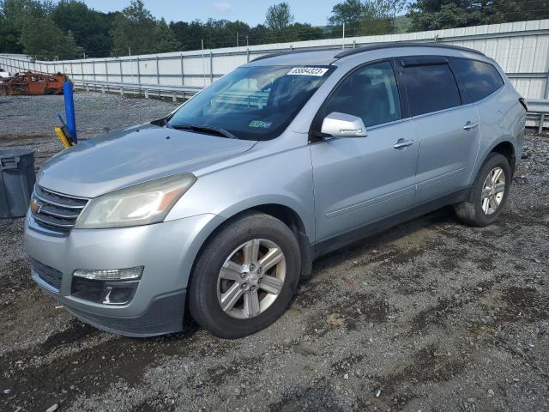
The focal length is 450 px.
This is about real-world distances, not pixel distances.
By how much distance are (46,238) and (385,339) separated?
2.26m

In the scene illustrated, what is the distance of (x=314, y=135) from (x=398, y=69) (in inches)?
50.0

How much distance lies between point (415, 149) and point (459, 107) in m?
0.91

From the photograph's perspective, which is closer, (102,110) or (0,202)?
(0,202)

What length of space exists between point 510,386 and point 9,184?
18.0 ft

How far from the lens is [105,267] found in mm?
2539

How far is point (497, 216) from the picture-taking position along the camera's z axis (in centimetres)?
523

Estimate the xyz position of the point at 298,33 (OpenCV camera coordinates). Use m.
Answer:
(2.70, -19.77, 51.88)

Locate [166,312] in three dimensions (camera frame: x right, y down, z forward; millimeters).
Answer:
(-641, 631, 2701)

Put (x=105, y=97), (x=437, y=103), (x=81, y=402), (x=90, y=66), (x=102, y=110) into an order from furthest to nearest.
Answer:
(x=90, y=66)
(x=105, y=97)
(x=102, y=110)
(x=437, y=103)
(x=81, y=402)

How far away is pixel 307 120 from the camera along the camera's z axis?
10.7 feet

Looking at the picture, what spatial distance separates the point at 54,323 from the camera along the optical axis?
3279mm

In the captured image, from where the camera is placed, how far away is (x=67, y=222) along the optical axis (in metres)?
2.69

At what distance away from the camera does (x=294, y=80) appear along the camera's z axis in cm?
363

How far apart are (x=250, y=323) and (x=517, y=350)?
5.67 ft

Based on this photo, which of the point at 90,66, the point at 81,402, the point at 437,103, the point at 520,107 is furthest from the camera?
the point at 90,66

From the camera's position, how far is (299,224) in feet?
10.7

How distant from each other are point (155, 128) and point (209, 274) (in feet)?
5.27

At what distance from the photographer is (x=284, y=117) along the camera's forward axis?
332 cm

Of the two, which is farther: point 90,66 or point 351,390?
point 90,66

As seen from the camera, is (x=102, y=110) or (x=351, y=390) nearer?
(x=351, y=390)

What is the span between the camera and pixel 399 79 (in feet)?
12.9

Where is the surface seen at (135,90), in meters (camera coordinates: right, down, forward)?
(-8.65, -7.20, 28.31)
